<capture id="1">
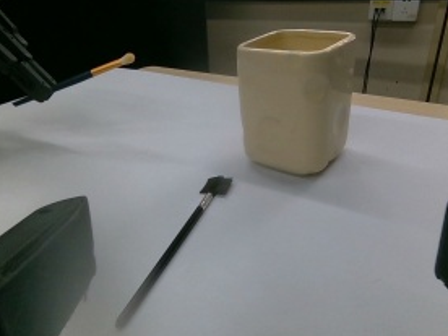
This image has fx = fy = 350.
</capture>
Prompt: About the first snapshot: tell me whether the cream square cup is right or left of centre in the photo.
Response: right

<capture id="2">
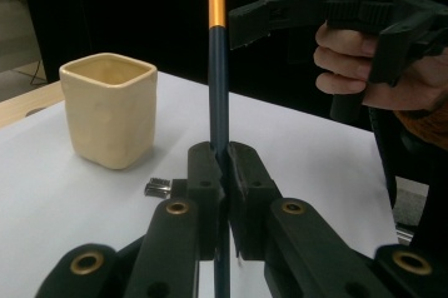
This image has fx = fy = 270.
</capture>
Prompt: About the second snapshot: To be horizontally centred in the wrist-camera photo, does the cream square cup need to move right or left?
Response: right

